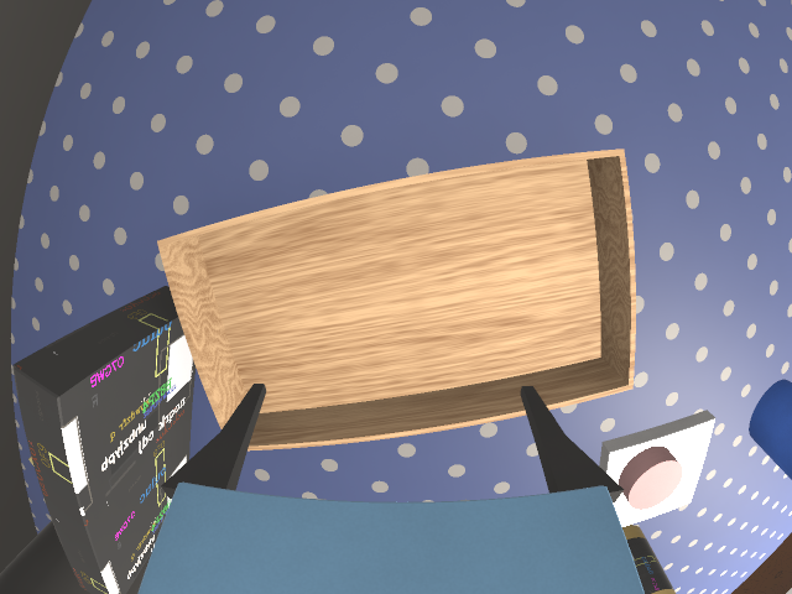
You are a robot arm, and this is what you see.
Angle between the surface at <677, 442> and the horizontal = 0°
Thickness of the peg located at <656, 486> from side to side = 1.7 inches
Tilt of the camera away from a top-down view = 16°
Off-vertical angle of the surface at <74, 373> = 0°
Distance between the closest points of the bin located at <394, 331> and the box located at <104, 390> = 0.2 inches
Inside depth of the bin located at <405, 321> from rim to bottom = 1.4 inches
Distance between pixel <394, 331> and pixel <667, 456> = 7.7 inches
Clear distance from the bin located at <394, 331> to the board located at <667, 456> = 2.5 inches
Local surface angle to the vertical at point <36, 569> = 2°
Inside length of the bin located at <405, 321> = 8.1 inches
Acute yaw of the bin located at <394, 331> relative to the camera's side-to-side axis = 11°
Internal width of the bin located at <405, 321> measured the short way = 4.3 inches
